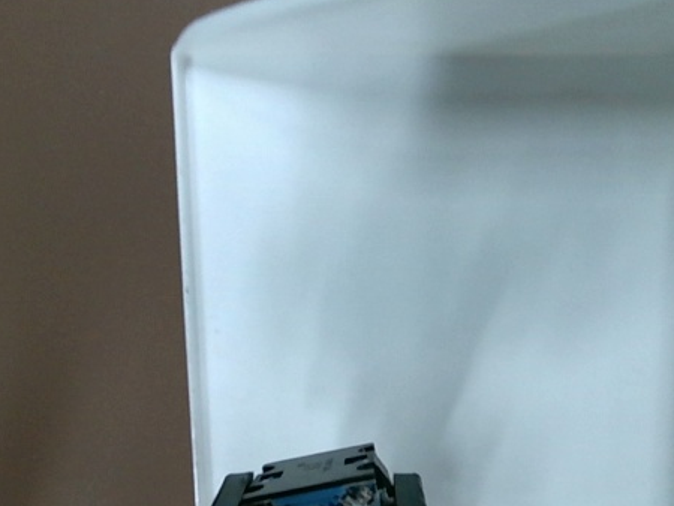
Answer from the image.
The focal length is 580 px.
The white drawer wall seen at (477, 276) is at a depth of 21.0 centimetres.
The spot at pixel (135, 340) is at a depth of 41.8 centimetres.
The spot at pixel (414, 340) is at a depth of 21.2 centimetres.
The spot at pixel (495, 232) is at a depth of 20.8 centimetres.
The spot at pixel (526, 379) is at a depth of 21.1 centimetres.
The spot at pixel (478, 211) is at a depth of 20.8 centimetres.
